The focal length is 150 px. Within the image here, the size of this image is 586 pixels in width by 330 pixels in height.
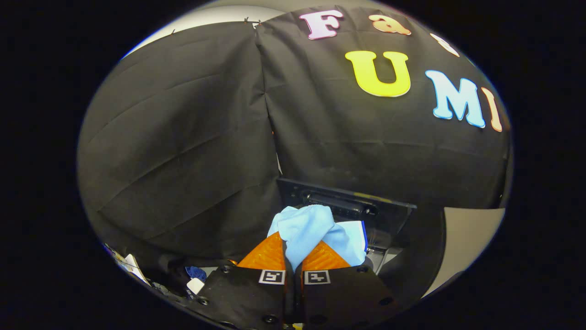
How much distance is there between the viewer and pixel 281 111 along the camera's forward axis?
0.75m

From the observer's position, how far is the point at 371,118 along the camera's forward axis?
2.123ft

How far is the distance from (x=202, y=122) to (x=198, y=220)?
0.59m

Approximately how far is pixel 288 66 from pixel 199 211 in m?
1.01

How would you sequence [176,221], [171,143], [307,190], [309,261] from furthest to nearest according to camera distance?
1. [176,221]
2. [171,143]
3. [307,190]
4. [309,261]

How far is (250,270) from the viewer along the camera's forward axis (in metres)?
0.06

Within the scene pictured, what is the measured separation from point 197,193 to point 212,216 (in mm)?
183

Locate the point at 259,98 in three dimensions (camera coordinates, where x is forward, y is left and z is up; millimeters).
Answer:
(709, 204, 453)

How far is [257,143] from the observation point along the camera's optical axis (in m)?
0.78

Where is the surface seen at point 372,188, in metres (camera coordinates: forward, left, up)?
(0.791, -0.438, -0.114)

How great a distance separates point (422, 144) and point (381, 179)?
328mm

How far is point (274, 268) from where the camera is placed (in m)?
0.07

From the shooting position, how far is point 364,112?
649 mm

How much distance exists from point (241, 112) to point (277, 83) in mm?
270

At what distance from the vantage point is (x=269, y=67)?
0.64m

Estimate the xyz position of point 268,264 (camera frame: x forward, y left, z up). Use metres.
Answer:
(0.077, 0.018, -0.068)

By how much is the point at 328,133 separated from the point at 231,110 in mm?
522

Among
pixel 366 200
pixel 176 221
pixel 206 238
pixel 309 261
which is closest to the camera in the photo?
pixel 309 261

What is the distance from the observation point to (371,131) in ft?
2.22

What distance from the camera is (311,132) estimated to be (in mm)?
788

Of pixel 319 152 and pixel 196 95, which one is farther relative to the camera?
pixel 319 152

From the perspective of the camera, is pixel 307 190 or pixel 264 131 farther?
pixel 264 131

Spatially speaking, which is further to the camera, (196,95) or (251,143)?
(251,143)
